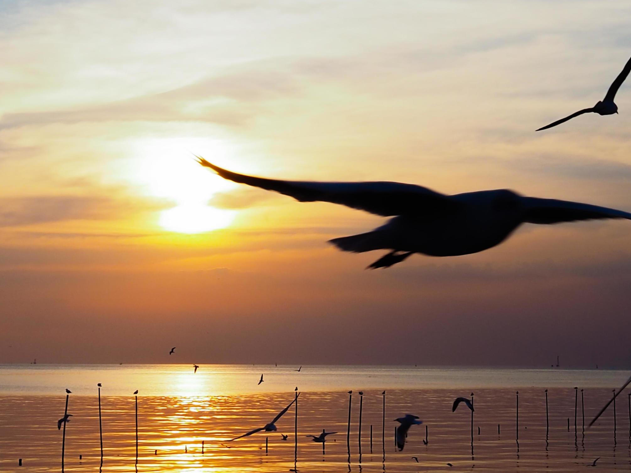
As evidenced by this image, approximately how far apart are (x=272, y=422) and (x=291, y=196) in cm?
2180

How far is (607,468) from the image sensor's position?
76.9 metres

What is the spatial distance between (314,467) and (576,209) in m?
71.4

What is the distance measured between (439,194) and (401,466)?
7257 centimetres

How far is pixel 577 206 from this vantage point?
8097 millimetres

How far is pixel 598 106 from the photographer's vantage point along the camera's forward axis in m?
9.25

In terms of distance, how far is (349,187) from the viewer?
7039mm

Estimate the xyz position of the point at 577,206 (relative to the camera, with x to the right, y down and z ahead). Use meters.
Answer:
(2.34, -0.26, 8.10)

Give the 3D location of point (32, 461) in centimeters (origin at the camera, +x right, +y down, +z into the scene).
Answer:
(-2442, 1941, 7844)

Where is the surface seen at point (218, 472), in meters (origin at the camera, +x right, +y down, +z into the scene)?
(-7.88, 19.10, 73.78)

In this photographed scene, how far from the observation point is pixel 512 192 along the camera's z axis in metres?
7.53

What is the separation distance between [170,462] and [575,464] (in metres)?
35.1

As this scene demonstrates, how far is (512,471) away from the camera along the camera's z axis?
7330cm

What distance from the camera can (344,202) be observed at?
7.21m

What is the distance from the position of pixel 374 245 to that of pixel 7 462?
76.7m

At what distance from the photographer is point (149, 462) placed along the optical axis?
78941mm

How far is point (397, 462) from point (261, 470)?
1268 cm

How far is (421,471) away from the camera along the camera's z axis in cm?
7351
